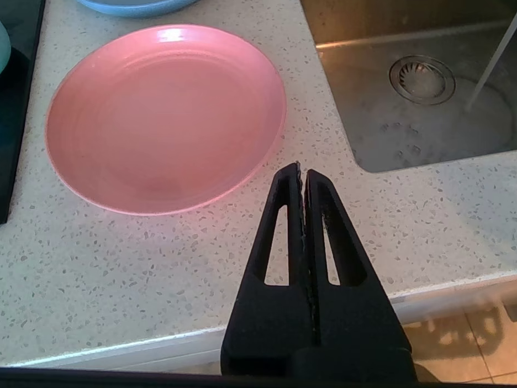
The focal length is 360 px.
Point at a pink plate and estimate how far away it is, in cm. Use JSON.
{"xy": [166, 117], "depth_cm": 34.3}
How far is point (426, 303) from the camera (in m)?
0.293
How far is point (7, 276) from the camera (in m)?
0.273
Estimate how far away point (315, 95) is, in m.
0.353
